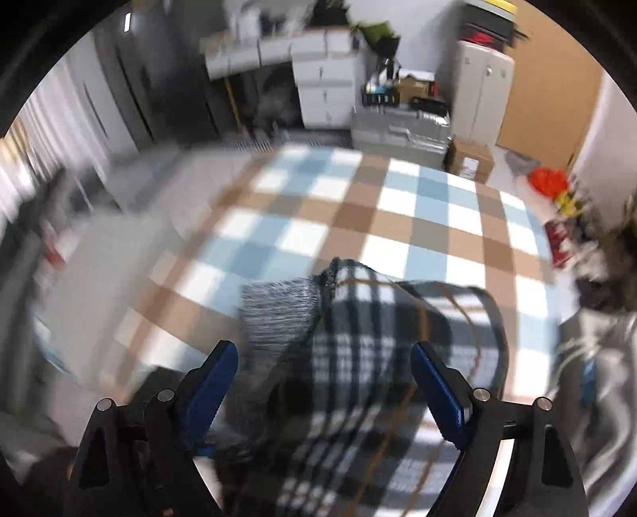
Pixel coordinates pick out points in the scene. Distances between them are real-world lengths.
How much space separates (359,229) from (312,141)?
120.0 cm

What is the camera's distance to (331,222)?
1.229 feet

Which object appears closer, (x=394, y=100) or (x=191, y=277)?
(x=191, y=277)

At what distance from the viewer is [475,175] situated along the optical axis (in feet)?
3.205

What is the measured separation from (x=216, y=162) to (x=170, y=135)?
2.520ft

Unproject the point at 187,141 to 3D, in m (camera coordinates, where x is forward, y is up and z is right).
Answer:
(1.551, 1.072, -1.120)

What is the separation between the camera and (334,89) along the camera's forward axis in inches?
39.79

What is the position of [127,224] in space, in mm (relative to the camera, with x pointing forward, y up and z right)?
(371, 99, -402)

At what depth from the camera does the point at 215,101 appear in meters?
1.282

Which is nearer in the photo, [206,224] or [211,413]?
[211,413]

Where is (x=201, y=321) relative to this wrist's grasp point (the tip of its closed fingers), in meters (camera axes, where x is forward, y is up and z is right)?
(0.166, -0.028, -0.168)

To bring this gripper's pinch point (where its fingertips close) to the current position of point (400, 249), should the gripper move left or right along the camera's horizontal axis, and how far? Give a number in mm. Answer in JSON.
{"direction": "right", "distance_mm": 105}

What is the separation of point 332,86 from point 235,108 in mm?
793

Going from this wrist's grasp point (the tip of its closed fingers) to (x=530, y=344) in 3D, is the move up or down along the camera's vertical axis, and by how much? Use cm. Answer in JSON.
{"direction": "down", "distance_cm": 6.1}

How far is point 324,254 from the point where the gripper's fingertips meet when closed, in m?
0.223

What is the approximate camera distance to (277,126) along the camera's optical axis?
4.513 ft

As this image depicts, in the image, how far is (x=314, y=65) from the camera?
909mm

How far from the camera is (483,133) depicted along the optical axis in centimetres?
89.5

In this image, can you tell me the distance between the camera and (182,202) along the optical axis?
118.3 cm

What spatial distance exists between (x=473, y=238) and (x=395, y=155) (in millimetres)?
847

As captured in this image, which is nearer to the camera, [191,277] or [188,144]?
[191,277]

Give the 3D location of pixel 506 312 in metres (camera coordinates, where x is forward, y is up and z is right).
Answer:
(0.272, -0.054, 0.251)

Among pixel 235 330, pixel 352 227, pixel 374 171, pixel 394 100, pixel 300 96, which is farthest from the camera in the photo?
pixel 300 96

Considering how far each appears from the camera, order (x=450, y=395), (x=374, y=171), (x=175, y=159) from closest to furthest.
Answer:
(x=450, y=395), (x=374, y=171), (x=175, y=159)

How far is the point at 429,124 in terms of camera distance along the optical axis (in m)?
0.832

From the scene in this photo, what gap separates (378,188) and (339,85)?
3.239 ft
